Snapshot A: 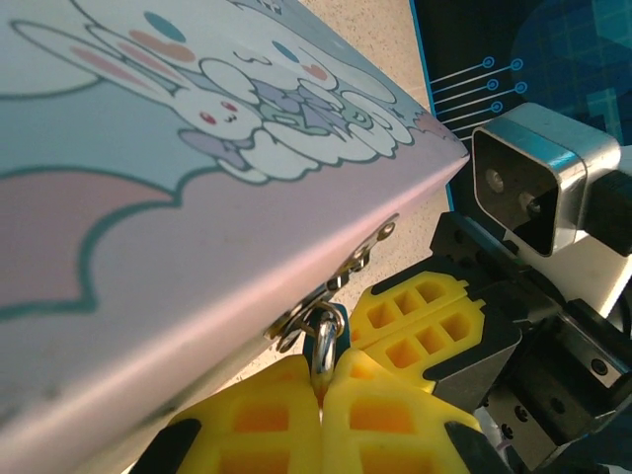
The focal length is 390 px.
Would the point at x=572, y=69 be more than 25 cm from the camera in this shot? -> yes
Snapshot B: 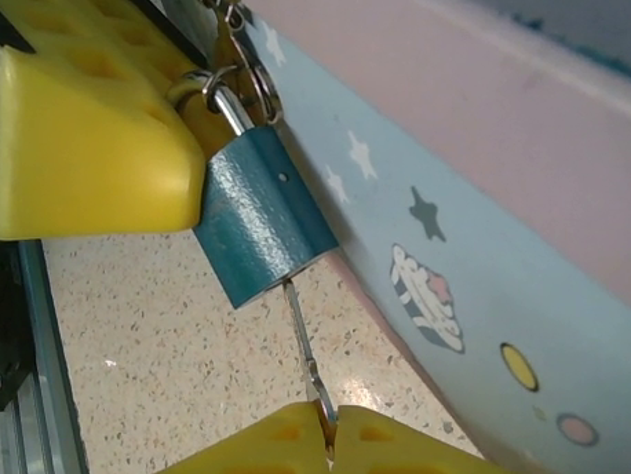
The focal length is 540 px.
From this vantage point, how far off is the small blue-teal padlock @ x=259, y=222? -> The depth is 9.2 cm.
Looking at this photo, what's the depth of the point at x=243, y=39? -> I'd say 9.5 cm.
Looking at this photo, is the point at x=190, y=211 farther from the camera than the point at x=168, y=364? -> no
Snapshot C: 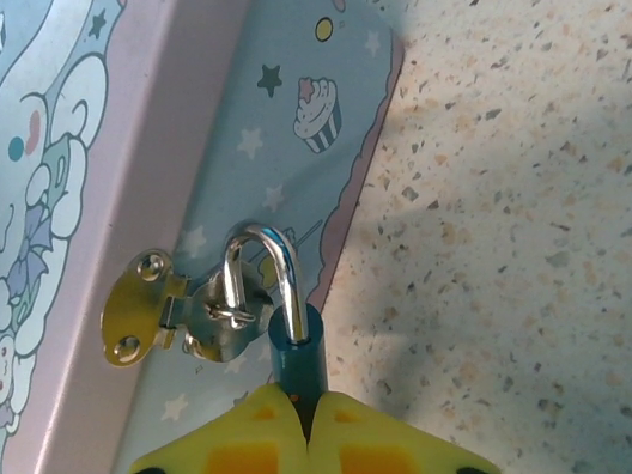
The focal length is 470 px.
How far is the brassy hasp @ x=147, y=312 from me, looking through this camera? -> The depth is 8.6 cm.
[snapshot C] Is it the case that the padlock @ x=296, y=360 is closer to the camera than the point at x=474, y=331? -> yes
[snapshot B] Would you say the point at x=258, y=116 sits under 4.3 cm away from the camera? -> no
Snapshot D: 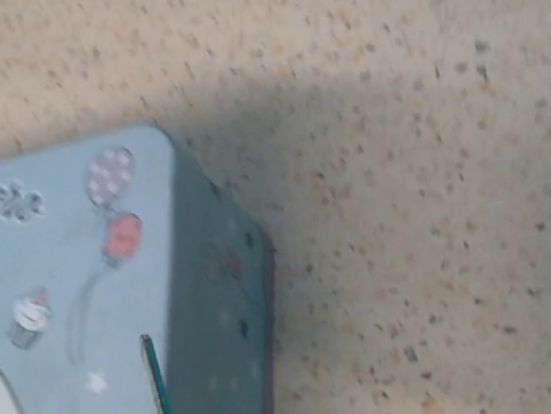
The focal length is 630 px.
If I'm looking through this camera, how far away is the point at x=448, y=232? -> 20.7 cm or so.
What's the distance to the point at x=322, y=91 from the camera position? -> Approximately 24.5 cm.
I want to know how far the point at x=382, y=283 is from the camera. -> Around 20.8 cm.
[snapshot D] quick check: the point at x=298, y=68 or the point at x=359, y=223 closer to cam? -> The point at x=359, y=223 sits closer.
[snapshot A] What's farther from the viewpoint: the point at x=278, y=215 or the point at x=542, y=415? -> The point at x=542, y=415 sits farther back.
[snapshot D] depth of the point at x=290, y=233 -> The camera is 22.7 cm from the point at x=290, y=233.
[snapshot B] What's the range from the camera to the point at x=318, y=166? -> The depth is 9.2 cm.
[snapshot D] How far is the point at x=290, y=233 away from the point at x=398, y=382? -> About 6.4 cm apart.
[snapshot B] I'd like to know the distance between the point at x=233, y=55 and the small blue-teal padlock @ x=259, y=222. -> I get 3.1 cm.
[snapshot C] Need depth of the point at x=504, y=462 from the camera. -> The camera is 10.4 cm from the point at x=504, y=462.
